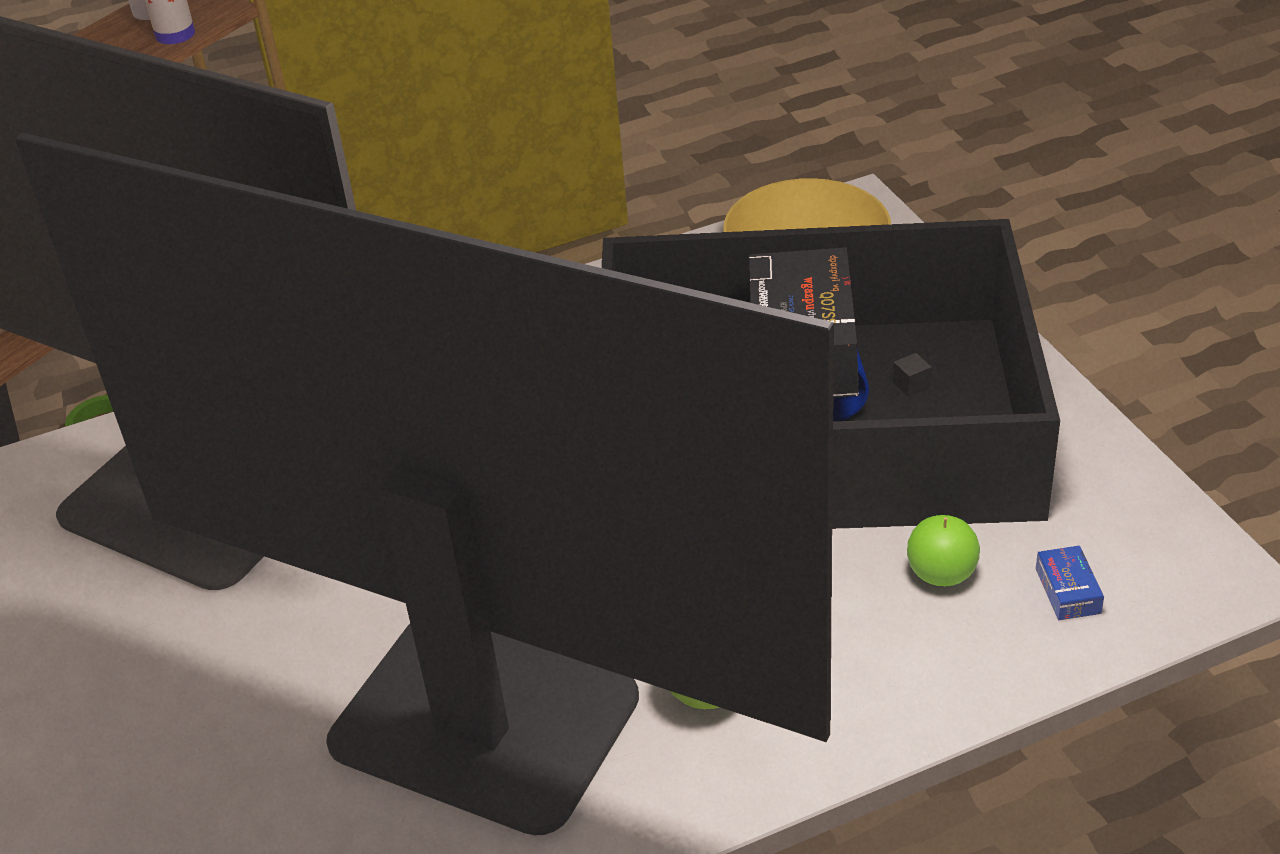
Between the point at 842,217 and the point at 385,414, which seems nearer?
the point at 385,414

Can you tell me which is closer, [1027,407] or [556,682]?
[556,682]

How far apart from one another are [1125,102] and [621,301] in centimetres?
261.0

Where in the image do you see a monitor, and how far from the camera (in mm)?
(469, 464), 1184 mm

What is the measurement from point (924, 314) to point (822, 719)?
65.6 cm

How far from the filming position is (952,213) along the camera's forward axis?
3129 millimetres

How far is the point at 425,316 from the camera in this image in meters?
1.106

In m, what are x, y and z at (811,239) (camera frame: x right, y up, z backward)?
(0.169, 0.185, -1.679)

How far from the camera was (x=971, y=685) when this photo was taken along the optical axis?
1.392 m

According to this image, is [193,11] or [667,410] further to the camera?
[193,11]

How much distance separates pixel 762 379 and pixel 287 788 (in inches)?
23.36

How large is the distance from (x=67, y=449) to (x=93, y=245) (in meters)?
0.530

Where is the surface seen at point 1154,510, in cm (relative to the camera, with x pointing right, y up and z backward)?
(46.1, -7.5, -152.7)

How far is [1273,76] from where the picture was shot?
3.407m

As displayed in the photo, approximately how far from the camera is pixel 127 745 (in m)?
1.406

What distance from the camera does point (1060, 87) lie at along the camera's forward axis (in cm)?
343.1

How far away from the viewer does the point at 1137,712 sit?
224.9 centimetres

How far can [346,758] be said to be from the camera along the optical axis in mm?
1368
